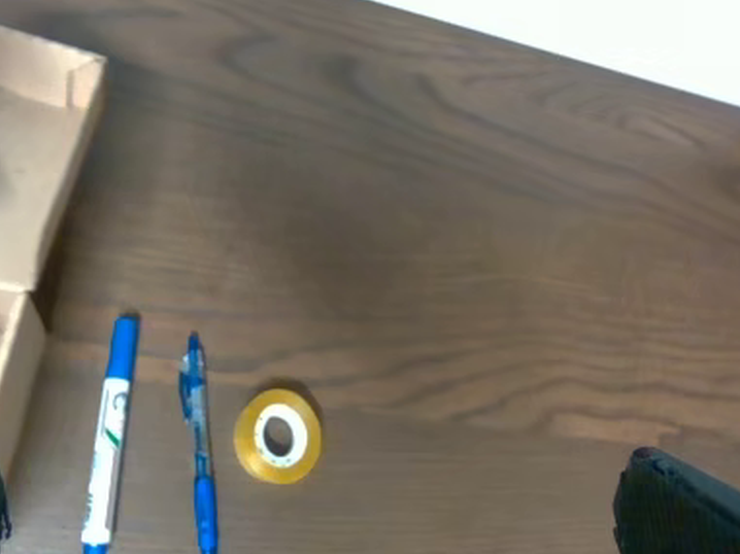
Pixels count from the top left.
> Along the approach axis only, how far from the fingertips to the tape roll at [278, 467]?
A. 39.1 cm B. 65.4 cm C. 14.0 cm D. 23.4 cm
D
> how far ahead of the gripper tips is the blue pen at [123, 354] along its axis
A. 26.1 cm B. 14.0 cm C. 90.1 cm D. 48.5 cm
A
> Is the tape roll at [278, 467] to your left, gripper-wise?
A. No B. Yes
B
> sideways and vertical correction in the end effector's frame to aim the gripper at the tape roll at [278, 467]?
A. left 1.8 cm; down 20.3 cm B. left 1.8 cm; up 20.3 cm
A
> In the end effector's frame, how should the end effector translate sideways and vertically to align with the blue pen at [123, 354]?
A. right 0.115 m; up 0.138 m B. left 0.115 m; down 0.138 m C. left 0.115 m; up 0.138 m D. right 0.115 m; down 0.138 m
B
